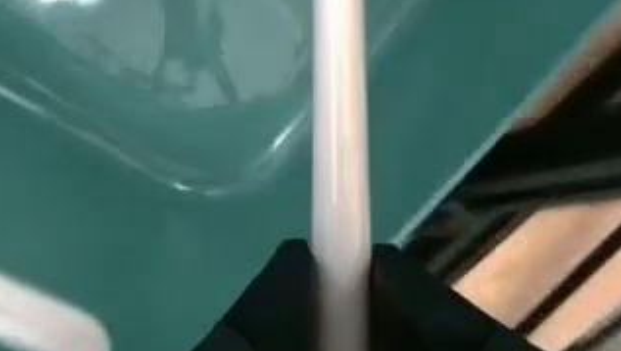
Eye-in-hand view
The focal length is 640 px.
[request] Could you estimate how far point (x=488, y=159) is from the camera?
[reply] around 20.4 cm
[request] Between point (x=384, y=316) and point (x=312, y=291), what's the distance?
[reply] around 1.1 cm
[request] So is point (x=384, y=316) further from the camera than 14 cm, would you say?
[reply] no
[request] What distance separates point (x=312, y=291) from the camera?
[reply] around 9.3 cm
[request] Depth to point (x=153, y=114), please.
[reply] around 23.8 cm
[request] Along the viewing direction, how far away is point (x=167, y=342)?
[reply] around 18.5 cm
